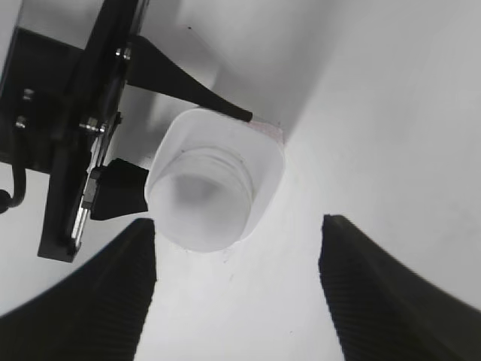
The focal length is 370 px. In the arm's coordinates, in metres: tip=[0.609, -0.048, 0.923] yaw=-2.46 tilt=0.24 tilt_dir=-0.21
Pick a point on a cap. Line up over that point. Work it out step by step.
Cap: pixel (202, 205)
Going straight down, the gripper lands at: (241, 235)
Error right in the picture ~ -0.013 m
Error up in the picture ~ 0.011 m
Picture right, in the arm's axes = (cos(yaw), sin(yaw)) = (cos(-2.46), sin(-2.46)) = (-0.777, -0.630)
Picture up, in the arm's axes = (-sin(yaw), cos(yaw)) = (0.630, -0.777)
Move = error right * picture right + error up * picture up = -0.013 * (-0.777, -0.630) + 0.011 * (0.630, -0.777) = (0.017, 0.000) m
New position = tip + move = (0.609, -0.048) + (0.017, 0.000) = (0.626, -0.048) m
Distance to move = sqrt(0.017**2 + 0.000**2) = 0.017 m
Already lined up (within 0.02 m)? 0.017 < 0.02, so yes
